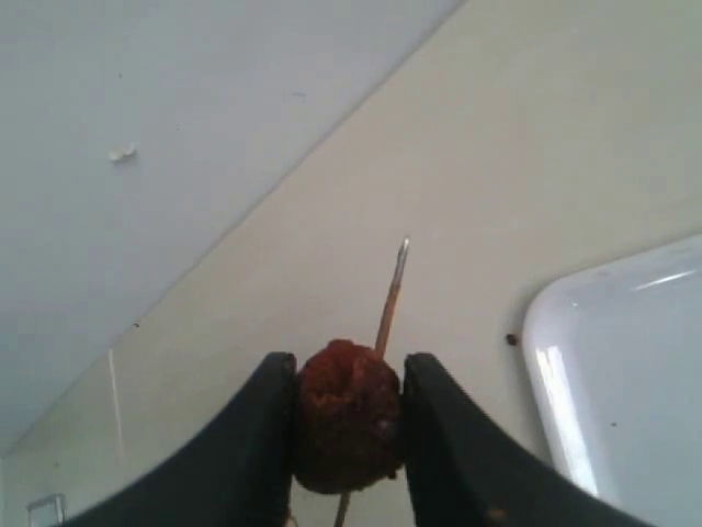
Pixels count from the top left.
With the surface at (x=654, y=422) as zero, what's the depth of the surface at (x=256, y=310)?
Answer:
10.0 inches more distance.
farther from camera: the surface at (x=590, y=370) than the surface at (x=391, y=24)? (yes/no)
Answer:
No.
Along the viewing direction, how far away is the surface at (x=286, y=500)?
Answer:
Maybe 4.2 inches.
